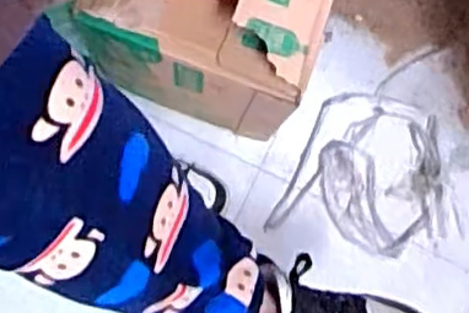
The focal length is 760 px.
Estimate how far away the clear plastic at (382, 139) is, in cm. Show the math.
Edges: (398, 61), (398, 257)
Physical span ≈ 25.3 cm
Apparent span = 257 − 61 = 196 px
Distance from the camera = focal length × physical span / apparent span = 760 × 25.3 / 196 = 98.1 cm
